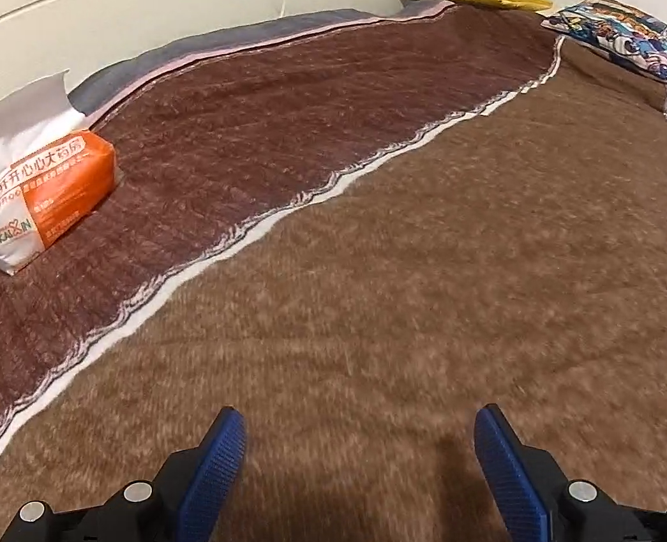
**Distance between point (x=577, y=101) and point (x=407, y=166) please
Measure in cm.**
44.9

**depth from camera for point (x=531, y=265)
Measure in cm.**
20.0

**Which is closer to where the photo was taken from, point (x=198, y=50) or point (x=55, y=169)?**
point (x=55, y=169)

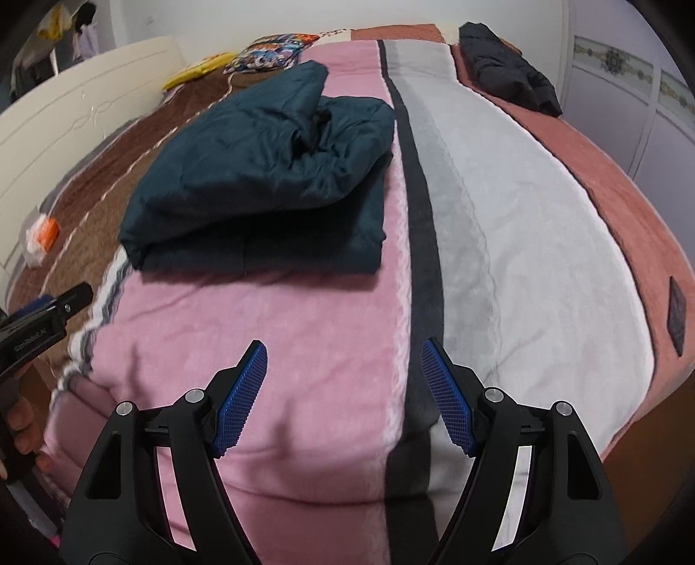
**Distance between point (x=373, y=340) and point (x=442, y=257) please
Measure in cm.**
10.8

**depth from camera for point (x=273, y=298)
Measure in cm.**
23.4

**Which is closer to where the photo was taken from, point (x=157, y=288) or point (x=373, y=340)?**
point (x=373, y=340)

